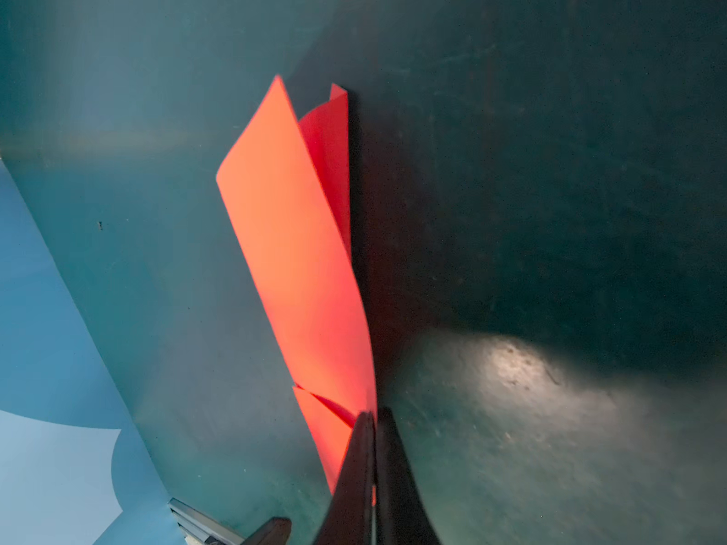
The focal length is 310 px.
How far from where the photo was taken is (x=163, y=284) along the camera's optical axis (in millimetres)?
269

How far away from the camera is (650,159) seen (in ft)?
0.22

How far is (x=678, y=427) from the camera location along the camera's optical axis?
82 mm

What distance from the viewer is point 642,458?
9.0 centimetres

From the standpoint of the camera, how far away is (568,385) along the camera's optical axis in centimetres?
9.5

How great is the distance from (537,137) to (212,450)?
0.40m

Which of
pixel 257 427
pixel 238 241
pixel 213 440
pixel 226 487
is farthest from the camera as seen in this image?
pixel 226 487

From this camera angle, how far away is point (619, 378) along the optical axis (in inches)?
3.40

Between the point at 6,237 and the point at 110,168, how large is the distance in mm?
505

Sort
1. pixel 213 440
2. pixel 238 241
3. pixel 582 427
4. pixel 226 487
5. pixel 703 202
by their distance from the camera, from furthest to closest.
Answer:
pixel 226 487 → pixel 213 440 → pixel 238 241 → pixel 582 427 → pixel 703 202

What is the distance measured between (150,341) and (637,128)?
429 mm

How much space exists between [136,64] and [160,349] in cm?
26.4

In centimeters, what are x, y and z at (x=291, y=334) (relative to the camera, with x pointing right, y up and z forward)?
(-3.9, -3.1, 17.0)

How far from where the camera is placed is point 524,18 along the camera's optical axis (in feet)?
0.23

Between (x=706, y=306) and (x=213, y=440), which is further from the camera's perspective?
(x=213, y=440)

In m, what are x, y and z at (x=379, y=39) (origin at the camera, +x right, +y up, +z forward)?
(0.005, 0.069, 0.093)

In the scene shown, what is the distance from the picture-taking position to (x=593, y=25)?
0.07 m

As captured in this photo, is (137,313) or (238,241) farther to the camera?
(137,313)

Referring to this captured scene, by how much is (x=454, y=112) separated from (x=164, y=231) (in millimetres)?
230

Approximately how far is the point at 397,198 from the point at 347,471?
0.08 meters

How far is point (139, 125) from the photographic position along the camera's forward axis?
0.20 metres

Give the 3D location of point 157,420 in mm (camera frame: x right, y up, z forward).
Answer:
(-303, -203, 468)

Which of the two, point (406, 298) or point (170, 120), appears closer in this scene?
point (406, 298)
